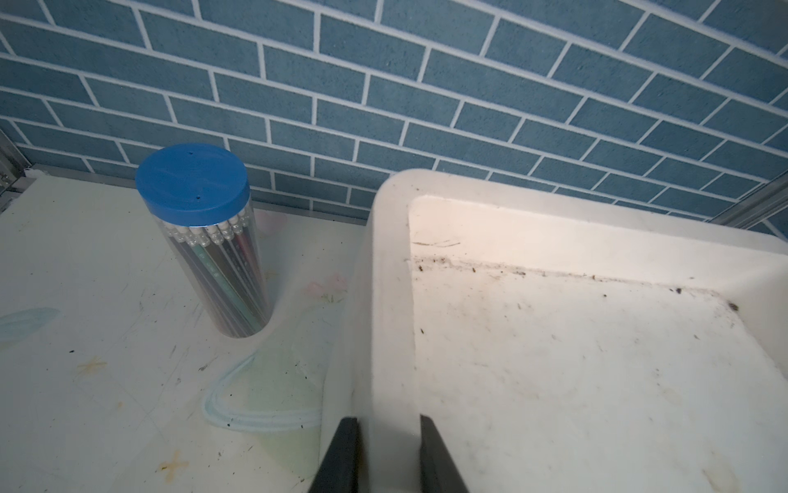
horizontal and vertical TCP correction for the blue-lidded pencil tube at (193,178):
13.4cm left, then 5.1cm up.
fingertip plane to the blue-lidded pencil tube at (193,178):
13.5cm.
